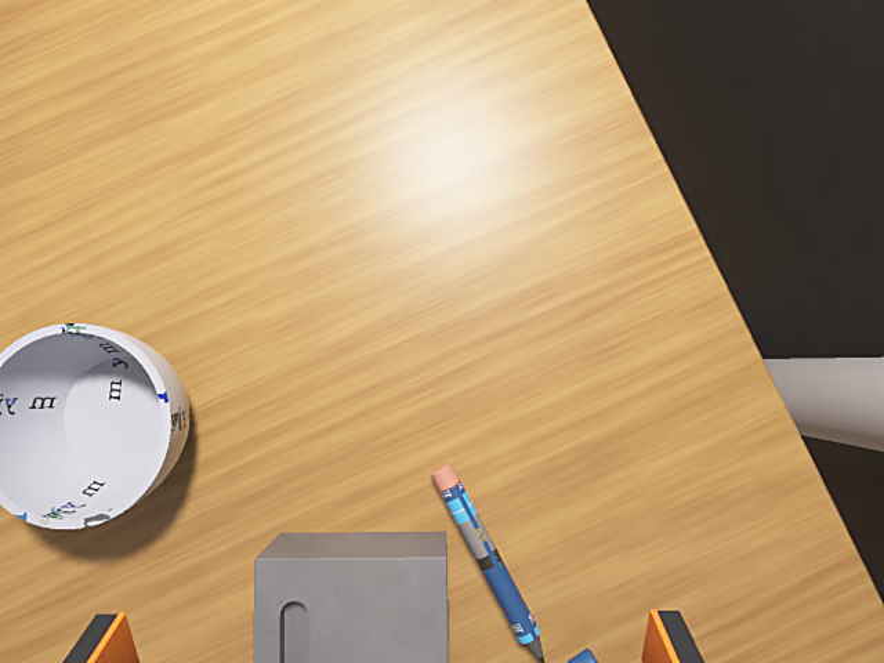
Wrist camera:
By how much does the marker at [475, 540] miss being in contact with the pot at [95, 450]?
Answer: about 5.4in
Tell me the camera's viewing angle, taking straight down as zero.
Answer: about 4°
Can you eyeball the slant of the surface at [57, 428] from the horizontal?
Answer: about 60°
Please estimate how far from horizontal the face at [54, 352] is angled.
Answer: about 76°
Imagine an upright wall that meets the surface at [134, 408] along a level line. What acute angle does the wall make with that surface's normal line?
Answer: about 0°
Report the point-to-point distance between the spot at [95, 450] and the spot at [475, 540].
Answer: about 8.9in
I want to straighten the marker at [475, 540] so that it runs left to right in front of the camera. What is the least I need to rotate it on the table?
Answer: about 62°
